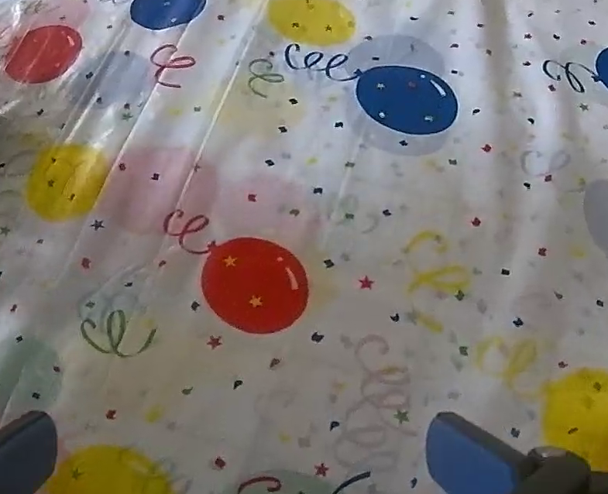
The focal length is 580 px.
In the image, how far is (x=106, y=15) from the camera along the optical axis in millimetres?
283

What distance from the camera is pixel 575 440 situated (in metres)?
0.18

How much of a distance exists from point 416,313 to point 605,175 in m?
0.11

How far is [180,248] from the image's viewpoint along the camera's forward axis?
0.22 meters

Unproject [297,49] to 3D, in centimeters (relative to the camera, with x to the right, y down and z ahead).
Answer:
(-0.2, -9.3, 26.0)

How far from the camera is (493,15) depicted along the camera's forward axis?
0.27m

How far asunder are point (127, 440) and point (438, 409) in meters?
0.11

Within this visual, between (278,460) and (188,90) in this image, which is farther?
(188,90)

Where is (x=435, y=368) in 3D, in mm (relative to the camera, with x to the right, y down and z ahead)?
(46, 42, 193)

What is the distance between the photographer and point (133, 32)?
27.4cm

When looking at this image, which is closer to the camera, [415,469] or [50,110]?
[415,469]

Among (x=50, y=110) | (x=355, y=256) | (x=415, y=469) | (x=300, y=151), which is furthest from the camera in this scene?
(x=50, y=110)

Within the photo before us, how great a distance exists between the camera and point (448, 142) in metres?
0.23

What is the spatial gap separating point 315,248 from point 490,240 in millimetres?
67

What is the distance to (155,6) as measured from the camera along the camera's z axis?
282 mm

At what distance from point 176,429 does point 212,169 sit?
105mm

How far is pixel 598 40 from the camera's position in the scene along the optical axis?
0.844 feet

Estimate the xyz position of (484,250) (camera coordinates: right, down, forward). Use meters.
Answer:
(0.068, 0.001, 0.211)

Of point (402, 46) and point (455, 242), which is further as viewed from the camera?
point (402, 46)

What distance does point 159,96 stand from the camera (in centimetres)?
25.3

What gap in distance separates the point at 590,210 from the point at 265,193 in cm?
13.3

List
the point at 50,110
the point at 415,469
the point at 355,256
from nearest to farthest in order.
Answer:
the point at 415,469 < the point at 355,256 < the point at 50,110

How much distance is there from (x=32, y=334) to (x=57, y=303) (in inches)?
0.62
